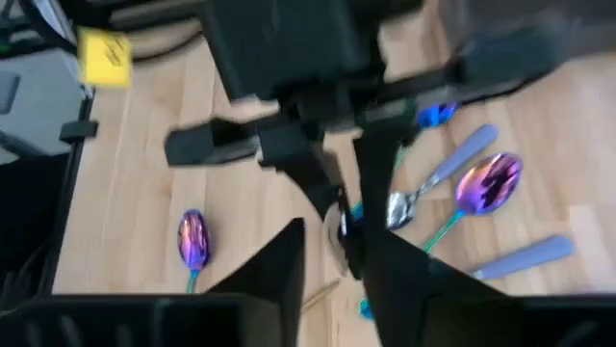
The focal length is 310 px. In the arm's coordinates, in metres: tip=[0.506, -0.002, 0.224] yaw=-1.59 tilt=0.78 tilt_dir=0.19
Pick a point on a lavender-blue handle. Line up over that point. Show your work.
Lavender-blue handle: pixel (482, 138)
Where the gripper would land: (348, 252)
Gap right in the picture ≈ 0.134 m
Gap up in the picture ≈ 0.136 m
Picture right, in the arm's axes = (cos(yaw), sin(yaw)) = (cos(-1.59), sin(-1.59)) = (-0.019, -1.000)
Picture up, in the arm's axes = (-sin(yaw), cos(yaw)) = (1.000, -0.019)
Move = gap right * picture right + gap up * picture up = 0.134 * (-0.019, -1.000) + 0.136 * (1.000, -0.019) = (0.133, -0.137) m
Target = tip + move = (0.506, -0.002) + (0.133, -0.137) = (0.639, -0.139) m
Distance to move = sqrt(0.133^2 + (-0.137)^2) = 0.191 m
Lined up already (within 0.02 m)? 0.191 >= 0.02, so no
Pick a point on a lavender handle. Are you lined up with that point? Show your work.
Lavender handle: pixel (552, 249)
Where the gripper would land: (348, 252)
Gap right in the picture ≈ 0.172 m
Gap up in the picture ≈ 0.021 m
Picture right, in the arm's axes = (cos(yaw), sin(yaw)) = (cos(-1.59), sin(-1.59)) = (-0.019, -1.000)
Picture up, in the arm's axes = (-sin(yaw), cos(yaw)) = (1.000, -0.019)
Move = gap right * picture right + gap up * picture up = 0.172 * (-0.019, -1.000) + 0.021 * (1.000, -0.019) = (0.018, -0.172) m
Target = tip + move = (0.506, -0.002) + (0.018, -0.172) = (0.524, -0.174) m
Distance to move = sqrt(0.018^2 + (-0.172)^2) = 0.173 m
Lined up (within 0.02 m)? 0.173 >= 0.02, so no
